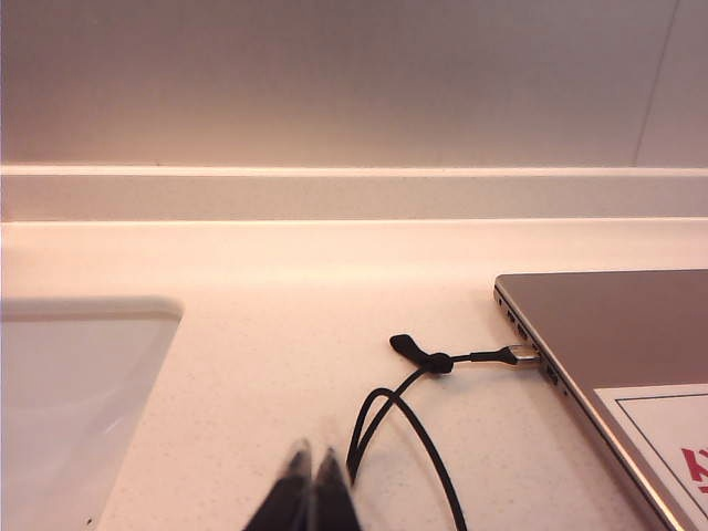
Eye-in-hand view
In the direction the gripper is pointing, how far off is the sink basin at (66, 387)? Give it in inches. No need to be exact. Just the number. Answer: 6
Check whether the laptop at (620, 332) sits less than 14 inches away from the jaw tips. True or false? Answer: true
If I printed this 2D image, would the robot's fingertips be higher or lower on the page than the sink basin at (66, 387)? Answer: lower
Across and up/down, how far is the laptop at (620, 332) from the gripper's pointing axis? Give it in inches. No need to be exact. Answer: right 6, down 4
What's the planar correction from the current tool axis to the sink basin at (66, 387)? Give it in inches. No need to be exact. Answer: left 6, down 5
